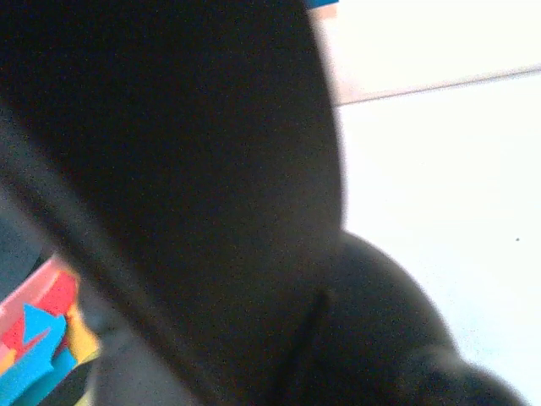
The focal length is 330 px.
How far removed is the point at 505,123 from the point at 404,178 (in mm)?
135

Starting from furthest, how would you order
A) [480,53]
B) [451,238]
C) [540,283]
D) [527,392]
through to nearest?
[480,53] → [451,238] → [540,283] → [527,392]

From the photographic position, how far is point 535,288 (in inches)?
10.61

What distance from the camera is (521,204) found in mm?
314

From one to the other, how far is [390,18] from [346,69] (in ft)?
0.259

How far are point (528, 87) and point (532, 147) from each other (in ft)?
0.329

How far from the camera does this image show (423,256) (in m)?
0.310

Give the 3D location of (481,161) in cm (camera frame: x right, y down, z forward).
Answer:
(22.9, -4.4, 35.4)

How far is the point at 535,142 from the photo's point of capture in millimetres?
351

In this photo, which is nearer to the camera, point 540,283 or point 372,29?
point 540,283

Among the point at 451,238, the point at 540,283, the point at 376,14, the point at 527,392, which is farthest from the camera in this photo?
the point at 376,14

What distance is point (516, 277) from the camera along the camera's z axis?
27.9 centimetres

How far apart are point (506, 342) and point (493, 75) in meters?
0.345

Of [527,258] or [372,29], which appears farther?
[372,29]

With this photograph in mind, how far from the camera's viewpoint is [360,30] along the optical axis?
1.317 ft

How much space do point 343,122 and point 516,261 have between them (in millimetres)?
255

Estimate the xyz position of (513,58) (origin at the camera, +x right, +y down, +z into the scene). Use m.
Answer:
(0.310, -0.183, 0.417)

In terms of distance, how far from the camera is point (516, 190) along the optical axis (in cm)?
32.4

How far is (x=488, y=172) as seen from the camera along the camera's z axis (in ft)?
1.128

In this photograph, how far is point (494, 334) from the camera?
25.9 centimetres

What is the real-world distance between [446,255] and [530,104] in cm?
22.8

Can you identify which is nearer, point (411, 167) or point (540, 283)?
point (540, 283)

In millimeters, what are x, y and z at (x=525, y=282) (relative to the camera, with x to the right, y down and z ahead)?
(214, 67, 274)
